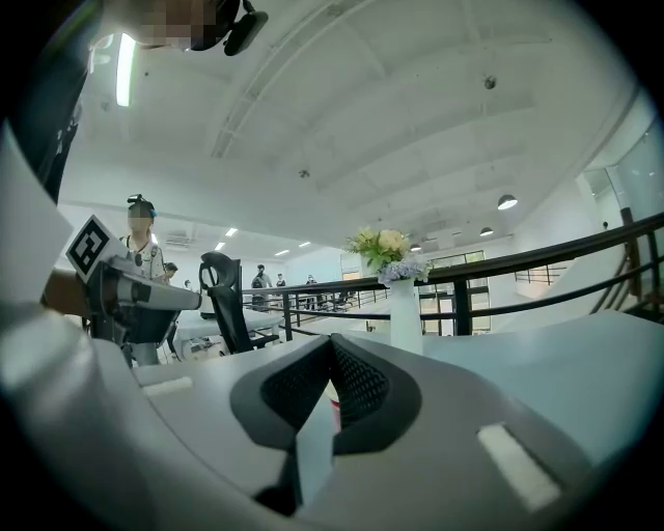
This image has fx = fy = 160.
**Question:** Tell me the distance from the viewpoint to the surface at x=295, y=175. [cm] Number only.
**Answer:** 334.8

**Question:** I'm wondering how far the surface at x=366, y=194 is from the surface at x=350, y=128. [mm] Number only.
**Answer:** 2145

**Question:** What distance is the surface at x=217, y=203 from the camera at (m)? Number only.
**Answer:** 2.394

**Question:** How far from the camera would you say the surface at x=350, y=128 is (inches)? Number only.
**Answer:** 90.8

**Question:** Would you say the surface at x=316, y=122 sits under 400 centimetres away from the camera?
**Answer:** Yes.

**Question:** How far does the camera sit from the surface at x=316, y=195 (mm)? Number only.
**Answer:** 4048

